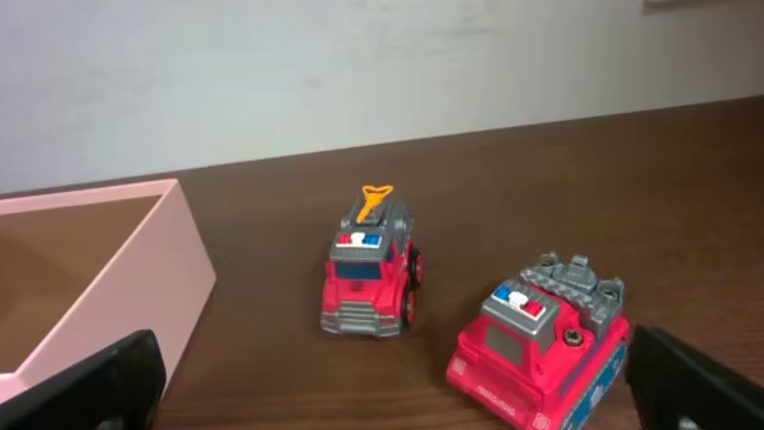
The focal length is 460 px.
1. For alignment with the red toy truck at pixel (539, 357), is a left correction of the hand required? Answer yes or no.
No.
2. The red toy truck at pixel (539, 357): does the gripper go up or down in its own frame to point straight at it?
Move down.
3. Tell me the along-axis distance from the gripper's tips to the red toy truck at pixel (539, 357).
Around 9.7 centimeters to go.
